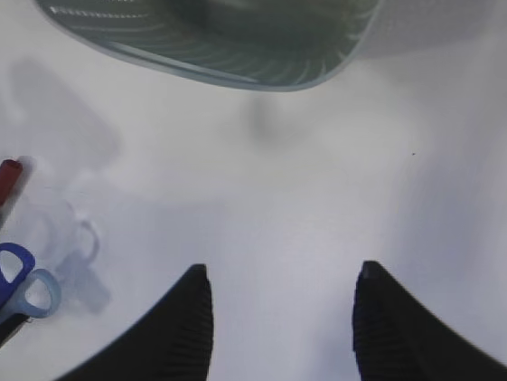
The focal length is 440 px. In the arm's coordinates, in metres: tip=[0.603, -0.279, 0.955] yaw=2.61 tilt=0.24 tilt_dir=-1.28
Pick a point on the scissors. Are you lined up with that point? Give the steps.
Scissors: at (10, 302)
Spot straight below the gripper: (321, 157)
Gap right in the image ≈ -0.217 m
Gap up in the image ≈ -0.108 m
Image right, in the arm's axes = (cos(yaw), sin(yaw)) = (cos(2.61), sin(2.61)) = (-0.862, 0.507)
Image up, in the arm's axes = (-sin(yaw), cos(yaw)) = (-0.507, -0.862)
Move = gap right × image right + gap up × image up = -0.217 × (-0.862, 0.507) + (-0.108) × (-0.507, -0.862) = (0.242, -0.017) m
Goal = tip + move = (0.603, -0.279) + (0.242, -0.017) = (0.845, -0.296) m
Distance to move = √(0.242² + (-0.017)²) = 0.243 m
Lined up (within 0.02 m)? 0.243 ≥ 0.02, so no
